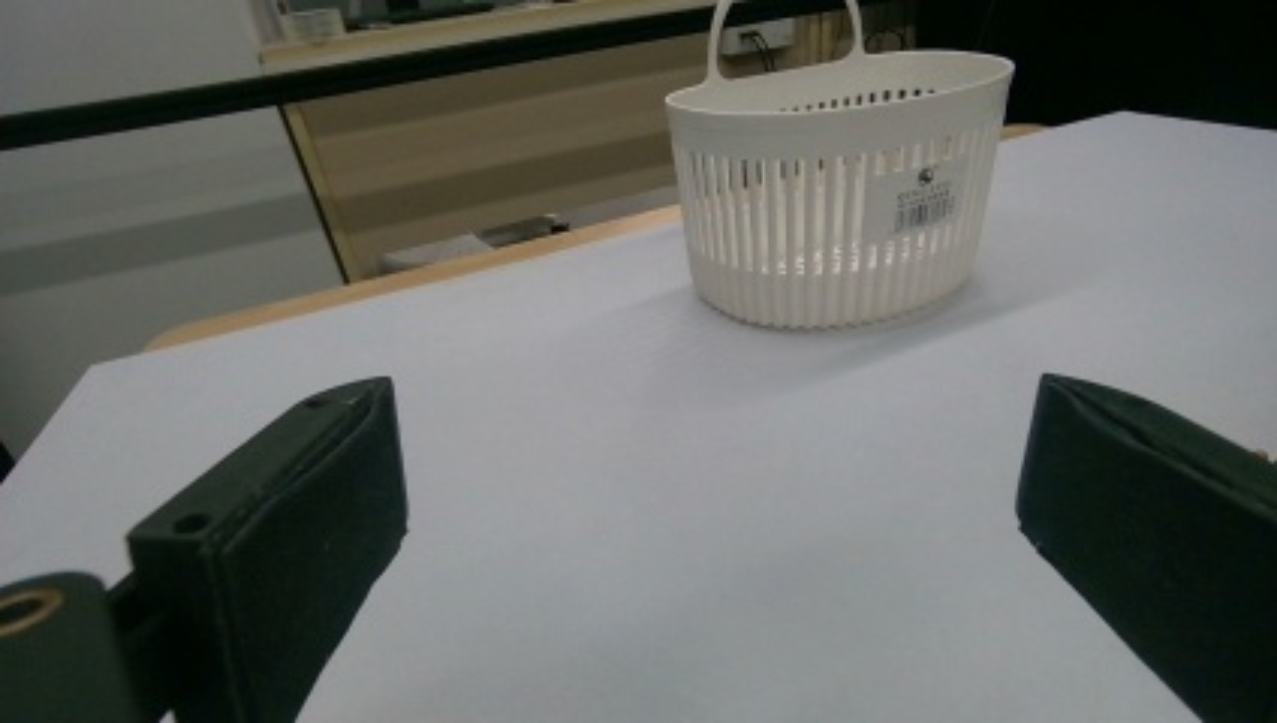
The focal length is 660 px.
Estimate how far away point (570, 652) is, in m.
0.176
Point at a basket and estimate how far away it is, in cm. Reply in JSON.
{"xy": [835, 152], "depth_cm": 25.7}
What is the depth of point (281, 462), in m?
0.066
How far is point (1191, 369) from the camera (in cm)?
25.0
